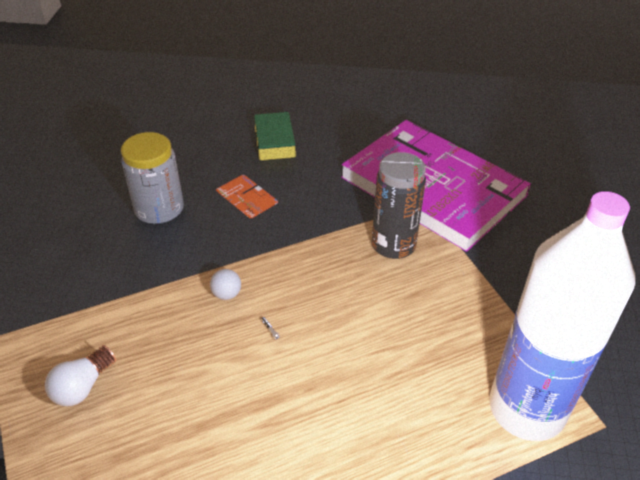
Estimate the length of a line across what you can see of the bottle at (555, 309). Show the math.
Physical size ≈ 8.5 cm
Edges: (523, 293), (609, 336)
Size in the image = √((609 − 523)² + (336 − 293)²) = 96 px
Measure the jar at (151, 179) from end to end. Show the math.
Physical size ≈ 12.7 cm
Edges: (143, 133), (160, 222)
Size in the image = √((160 − 143)² + (222 − 133)²) = 91 px
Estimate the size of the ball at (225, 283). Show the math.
Physical size ≈ 3.8 cm
Edges: (225, 269), (225, 299)
Size in the image = 299 − 269 = 30 px
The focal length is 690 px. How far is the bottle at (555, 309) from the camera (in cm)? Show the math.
Depth = focal length × physical size / size in the image = 690 × 8.5 / 96 = 61.1 cm
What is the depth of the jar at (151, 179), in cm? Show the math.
Depth = focal length × physical size / size in the image = 690 × 12.7 / 91 = 96.3 cm
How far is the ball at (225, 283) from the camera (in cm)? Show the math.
Depth = focal length × physical size / size in the image = 690 × 3.8 / 30 = 87.4 cm
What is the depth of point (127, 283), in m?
0.918
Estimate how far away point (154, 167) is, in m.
0.927
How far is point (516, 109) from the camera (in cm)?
120.4
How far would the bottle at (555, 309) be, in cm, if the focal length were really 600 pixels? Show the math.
Depth = focal length × physical size / size in the image = 600 × 8.5 / 96 = 53.1 cm
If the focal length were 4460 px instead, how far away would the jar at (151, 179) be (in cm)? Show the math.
Depth = focal length × physical size / size in the image = 4460 × 12.7 / 91 = 622.4 cm
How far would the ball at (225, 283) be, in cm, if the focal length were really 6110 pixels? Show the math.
Depth = focal length × physical size / size in the image = 6110 × 3.8 / 30 = 773.9 cm
